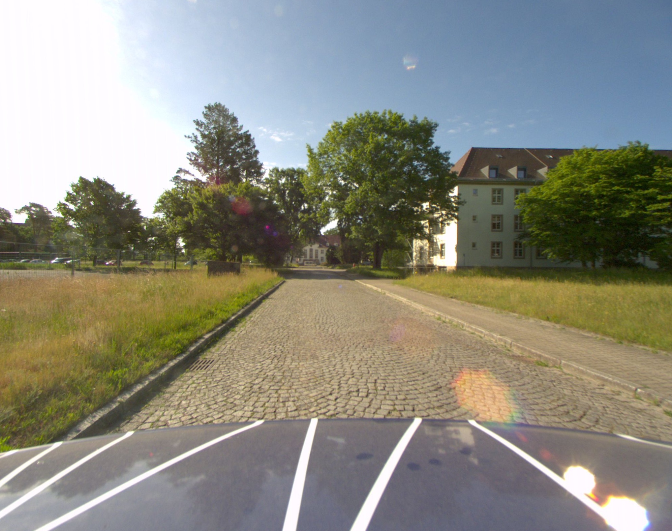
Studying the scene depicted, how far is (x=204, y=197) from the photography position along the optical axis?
1350 inches

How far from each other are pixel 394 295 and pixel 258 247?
23610mm

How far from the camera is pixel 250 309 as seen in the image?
1042cm

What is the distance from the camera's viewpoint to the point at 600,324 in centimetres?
733

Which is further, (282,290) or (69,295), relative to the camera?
(282,290)

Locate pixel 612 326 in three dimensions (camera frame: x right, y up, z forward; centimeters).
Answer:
(583, -130, 696)

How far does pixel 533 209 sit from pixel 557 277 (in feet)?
40.6

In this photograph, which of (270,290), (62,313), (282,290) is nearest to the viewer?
(62,313)

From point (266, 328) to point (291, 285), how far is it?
13190 mm

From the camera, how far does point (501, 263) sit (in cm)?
4127

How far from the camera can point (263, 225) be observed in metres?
34.2

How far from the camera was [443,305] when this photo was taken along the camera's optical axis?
12389 millimetres

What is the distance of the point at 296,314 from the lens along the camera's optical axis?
9.96 meters

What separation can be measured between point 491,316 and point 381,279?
18657mm

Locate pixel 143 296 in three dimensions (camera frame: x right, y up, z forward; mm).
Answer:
(-5515, -898, 8351)

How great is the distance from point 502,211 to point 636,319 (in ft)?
124

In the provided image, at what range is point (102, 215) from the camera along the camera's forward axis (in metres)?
36.1

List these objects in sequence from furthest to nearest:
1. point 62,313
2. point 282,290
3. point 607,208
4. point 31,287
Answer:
point 607,208 → point 282,290 → point 31,287 → point 62,313

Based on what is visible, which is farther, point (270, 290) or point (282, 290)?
point (282, 290)

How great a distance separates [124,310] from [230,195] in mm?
31489

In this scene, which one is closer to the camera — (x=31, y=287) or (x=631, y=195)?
(x=31, y=287)

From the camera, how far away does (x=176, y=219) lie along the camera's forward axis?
106 ft

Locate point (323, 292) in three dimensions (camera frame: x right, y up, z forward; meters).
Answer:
(-0.78, -1.44, 16.31)
